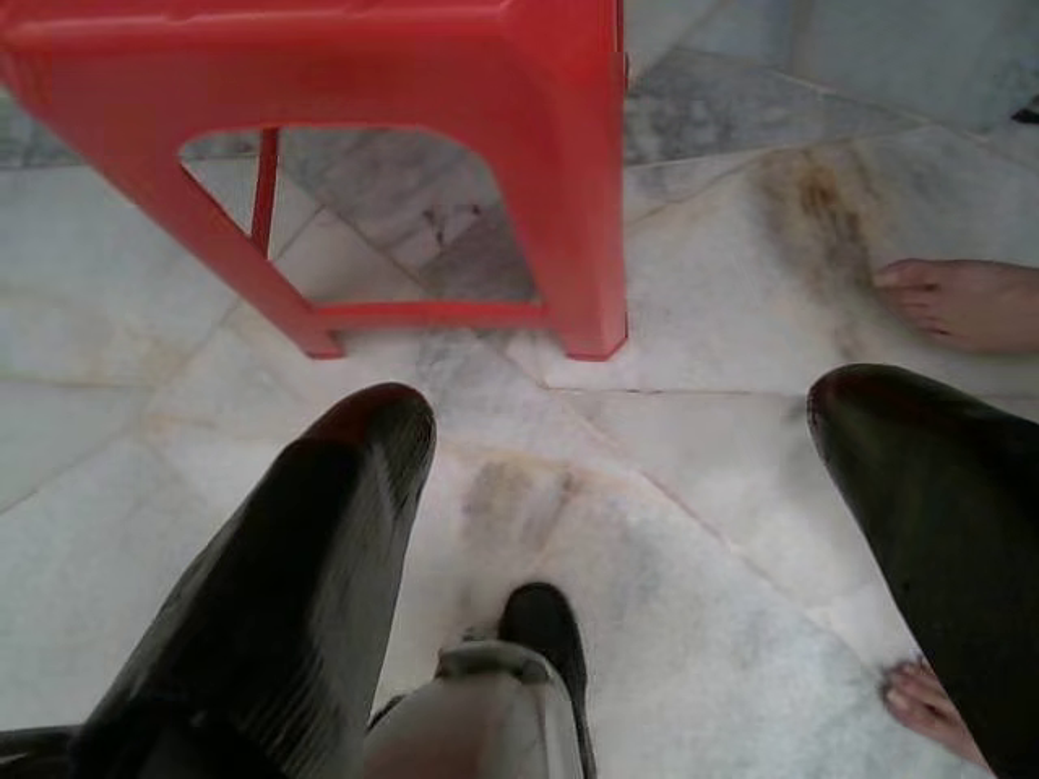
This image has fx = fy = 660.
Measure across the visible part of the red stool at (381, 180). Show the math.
True span ≈ 25.9 cm
Endpoints: (109, 180), (619, 180)
Apparent span = 619 - 109 = 510 px
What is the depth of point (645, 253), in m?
0.663
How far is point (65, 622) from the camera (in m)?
0.670
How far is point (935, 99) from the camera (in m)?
0.665
